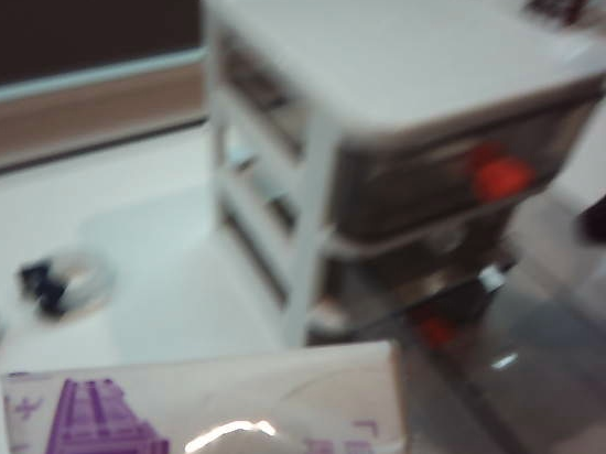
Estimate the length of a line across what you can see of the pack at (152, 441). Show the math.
Real span ~ 6.6 cm
Opposite edges: (10, 447), (404, 431)
Apparent span = sqrt((404 - 10)**2 + (447 - 431)**2) = 394 px
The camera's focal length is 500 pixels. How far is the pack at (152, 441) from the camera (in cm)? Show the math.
Depth = focal length * real span / apparent span = 500 * 6.6 / 394 = 8.4 cm
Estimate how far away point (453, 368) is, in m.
0.292
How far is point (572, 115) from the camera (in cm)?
21.8
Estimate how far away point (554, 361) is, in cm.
29.6
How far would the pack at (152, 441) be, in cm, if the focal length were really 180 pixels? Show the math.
Depth = focal length * real span / apparent span = 180 * 6.6 / 394 = 3.0 cm
